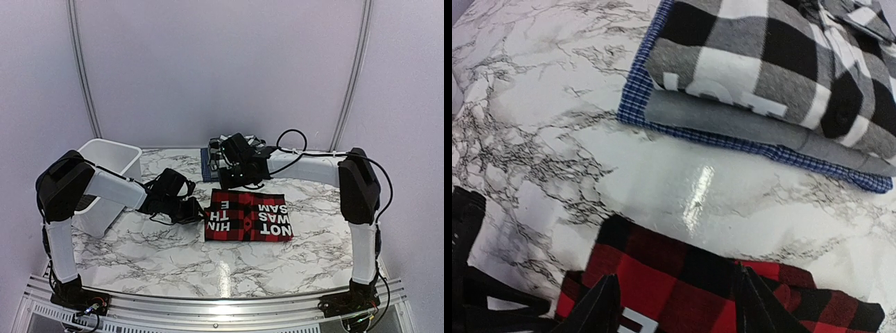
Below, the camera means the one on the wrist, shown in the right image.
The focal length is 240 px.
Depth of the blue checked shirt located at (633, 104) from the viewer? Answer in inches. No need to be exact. That's 8 in.
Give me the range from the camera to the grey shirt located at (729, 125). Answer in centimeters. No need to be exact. 17 cm.
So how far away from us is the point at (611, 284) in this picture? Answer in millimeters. Roughly 83 mm from the viewpoint.
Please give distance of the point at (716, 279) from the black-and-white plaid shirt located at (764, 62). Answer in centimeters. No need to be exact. Estimated: 14 cm.
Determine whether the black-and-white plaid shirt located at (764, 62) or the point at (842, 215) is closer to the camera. That's the black-and-white plaid shirt located at (764, 62).
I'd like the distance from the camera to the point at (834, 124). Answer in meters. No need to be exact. Roughly 0.13 m.
